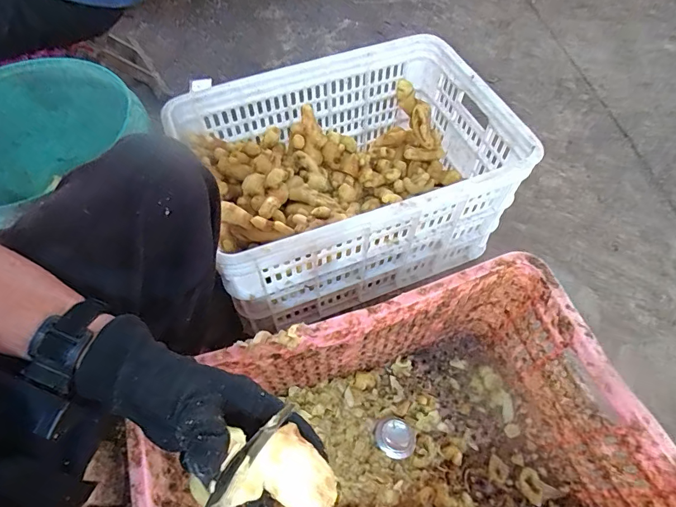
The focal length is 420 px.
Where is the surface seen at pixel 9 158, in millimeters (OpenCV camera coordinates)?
(-552, -160, 707)

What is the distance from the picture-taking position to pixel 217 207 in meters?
0.451

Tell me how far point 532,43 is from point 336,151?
79.9 cm

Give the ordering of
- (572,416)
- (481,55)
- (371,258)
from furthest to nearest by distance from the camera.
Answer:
1. (481,55)
2. (371,258)
3. (572,416)

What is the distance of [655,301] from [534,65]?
0.704 metres

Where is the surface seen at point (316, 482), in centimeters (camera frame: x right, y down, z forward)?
(-1.6, 17.2, 31.6)

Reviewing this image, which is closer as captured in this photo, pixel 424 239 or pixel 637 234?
pixel 424 239

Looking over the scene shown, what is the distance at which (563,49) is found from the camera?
47.13 inches

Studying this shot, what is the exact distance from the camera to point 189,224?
42.7cm

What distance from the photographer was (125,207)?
383 mm

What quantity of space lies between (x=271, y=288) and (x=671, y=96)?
1.173m

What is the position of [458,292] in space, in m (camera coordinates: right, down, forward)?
(0.156, 0.050, 0.545)

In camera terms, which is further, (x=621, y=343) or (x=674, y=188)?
(x=674, y=188)

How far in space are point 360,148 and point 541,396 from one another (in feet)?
1.985

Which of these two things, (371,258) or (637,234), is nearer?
(371,258)

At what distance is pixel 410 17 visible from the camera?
1.270 meters

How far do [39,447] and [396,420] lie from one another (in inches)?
18.75

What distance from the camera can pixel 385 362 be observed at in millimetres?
719

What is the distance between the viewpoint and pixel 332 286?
71.9cm

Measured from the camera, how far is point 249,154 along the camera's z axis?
748 millimetres

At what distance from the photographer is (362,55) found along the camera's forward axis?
76.2 centimetres

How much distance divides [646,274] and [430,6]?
1.020 metres

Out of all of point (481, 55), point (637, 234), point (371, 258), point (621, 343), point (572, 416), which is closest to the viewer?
point (572, 416)
